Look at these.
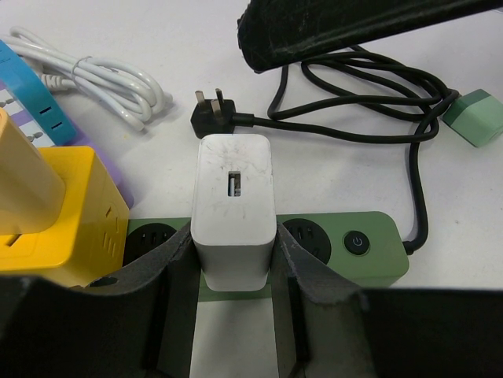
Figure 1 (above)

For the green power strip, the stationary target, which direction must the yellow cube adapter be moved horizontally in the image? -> right
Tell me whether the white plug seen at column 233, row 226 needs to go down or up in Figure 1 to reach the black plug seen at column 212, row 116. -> up
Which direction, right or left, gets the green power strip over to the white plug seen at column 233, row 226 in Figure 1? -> left
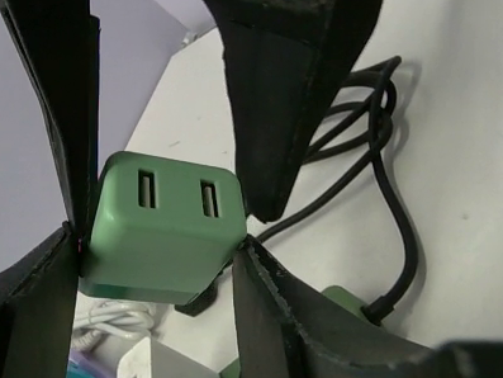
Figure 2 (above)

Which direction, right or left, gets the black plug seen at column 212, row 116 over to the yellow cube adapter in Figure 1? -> left
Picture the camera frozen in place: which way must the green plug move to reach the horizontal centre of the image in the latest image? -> right
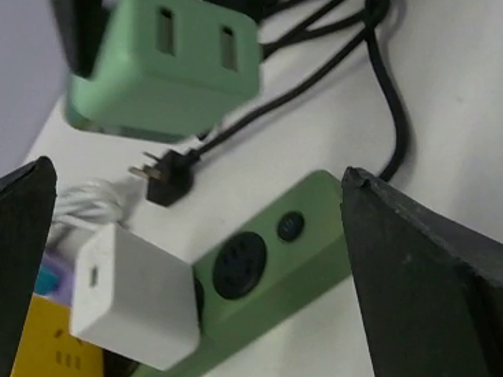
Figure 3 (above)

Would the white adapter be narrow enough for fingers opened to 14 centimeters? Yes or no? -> yes
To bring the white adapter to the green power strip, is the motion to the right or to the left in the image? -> right
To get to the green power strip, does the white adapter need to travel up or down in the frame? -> up
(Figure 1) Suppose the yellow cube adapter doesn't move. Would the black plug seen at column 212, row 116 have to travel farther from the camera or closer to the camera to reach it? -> closer
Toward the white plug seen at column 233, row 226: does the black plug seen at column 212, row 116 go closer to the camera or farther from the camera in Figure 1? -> closer
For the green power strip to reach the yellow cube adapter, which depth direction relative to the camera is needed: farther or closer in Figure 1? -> closer
